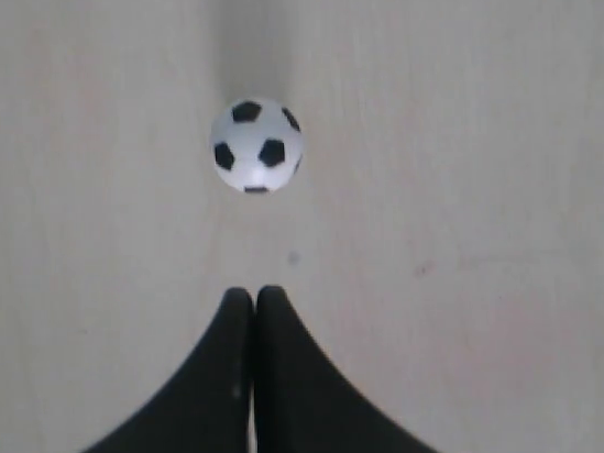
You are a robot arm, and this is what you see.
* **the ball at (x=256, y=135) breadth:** 0.033 m.
